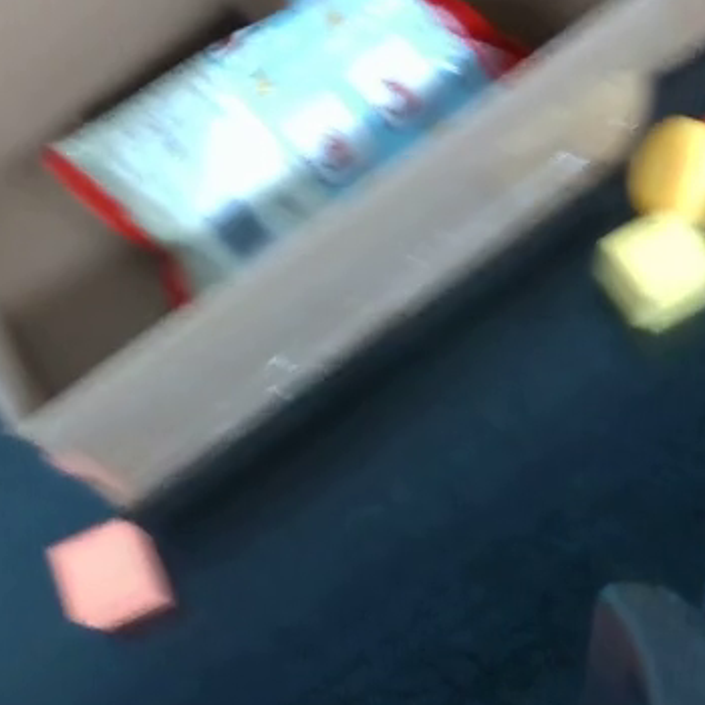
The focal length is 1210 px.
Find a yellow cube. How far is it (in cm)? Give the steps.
Pixel: (661, 266)
Edge pixels: (630, 223), (695, 314)
Apparent size = sqrt((695 - 630)^2 + (314 - 223)^2) = 112 px
True size: about 5.3 cm
Depth = focal length * true size / apparent size = 1210 * 5.3 / 112 = 57.3 cm
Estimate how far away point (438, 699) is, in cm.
54.1
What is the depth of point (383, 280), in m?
0.55
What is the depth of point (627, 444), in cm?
56.4
